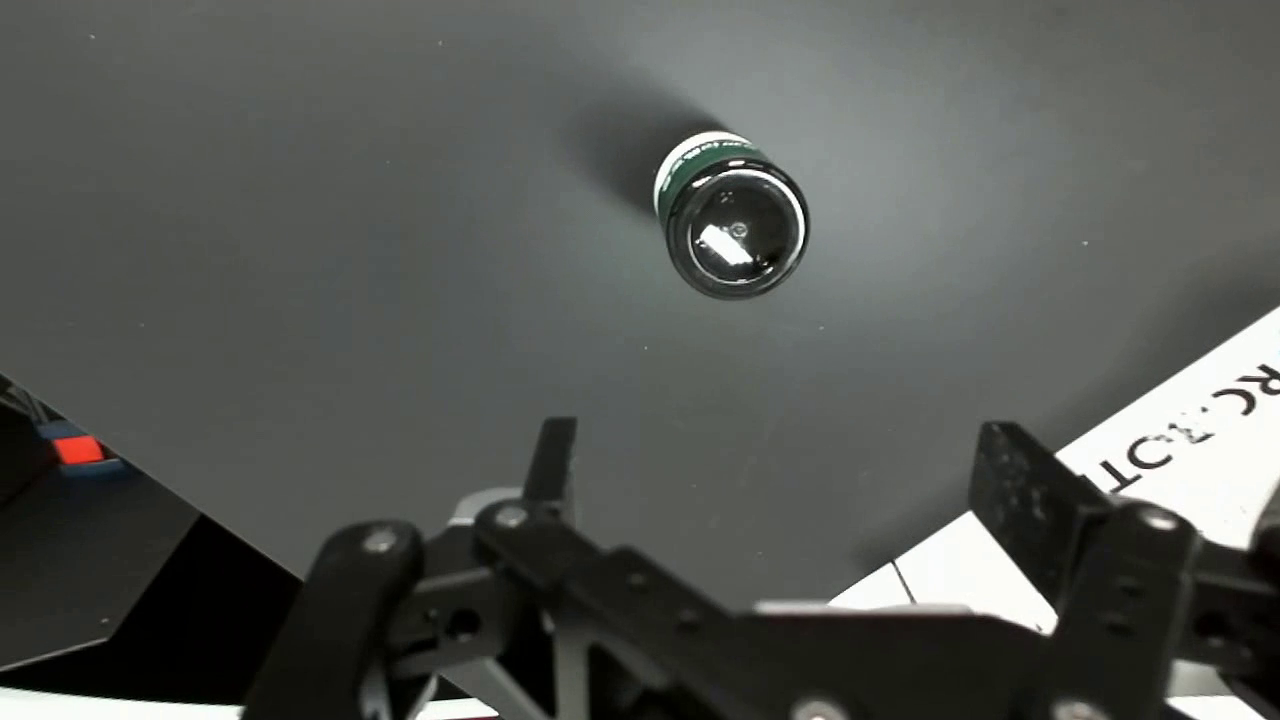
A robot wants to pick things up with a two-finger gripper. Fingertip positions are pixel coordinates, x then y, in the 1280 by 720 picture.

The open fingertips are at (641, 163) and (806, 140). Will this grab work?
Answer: No

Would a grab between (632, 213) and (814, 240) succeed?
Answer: Yes

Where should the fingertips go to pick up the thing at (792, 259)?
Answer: [[652, 267], [805, 163]]

